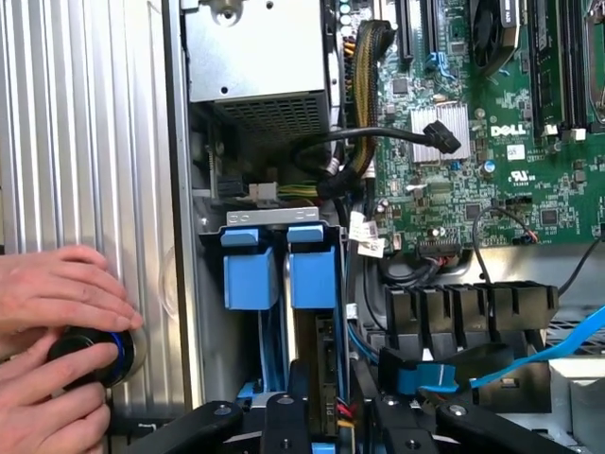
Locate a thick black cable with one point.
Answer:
(370, 133)

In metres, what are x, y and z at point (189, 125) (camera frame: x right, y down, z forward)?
(-0.053, -0.050, 0.174)

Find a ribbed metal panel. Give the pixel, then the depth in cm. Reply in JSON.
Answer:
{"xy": [85, 123], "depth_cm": 36.0}

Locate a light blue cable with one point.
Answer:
(560, 348)

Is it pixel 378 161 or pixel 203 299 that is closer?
pixel 203 299

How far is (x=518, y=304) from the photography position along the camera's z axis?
0.227 m

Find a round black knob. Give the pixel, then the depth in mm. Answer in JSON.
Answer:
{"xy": [83, 339], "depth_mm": 305}

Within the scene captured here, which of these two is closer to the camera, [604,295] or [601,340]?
[601,340]

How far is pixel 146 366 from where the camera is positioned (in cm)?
35.4

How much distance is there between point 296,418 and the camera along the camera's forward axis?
99mm

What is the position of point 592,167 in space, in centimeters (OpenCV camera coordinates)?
(23.1, -5.0, 29.2)

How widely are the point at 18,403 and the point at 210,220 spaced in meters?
0.193

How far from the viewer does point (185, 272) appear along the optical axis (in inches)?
6.61

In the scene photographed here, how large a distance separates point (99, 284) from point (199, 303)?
193mm

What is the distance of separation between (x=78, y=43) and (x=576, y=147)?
0.458 meters

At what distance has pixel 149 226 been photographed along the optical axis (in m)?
0.354

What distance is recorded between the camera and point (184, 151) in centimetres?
16.8

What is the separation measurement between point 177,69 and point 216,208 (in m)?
0.072

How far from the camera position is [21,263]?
307 millimetres

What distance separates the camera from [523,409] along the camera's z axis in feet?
0.724

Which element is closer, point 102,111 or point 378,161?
point 378,161

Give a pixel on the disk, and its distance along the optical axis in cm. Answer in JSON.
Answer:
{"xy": [312, 269], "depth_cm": 17.6}

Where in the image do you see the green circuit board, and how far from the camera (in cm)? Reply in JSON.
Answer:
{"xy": [492, 181], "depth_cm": 30.0}
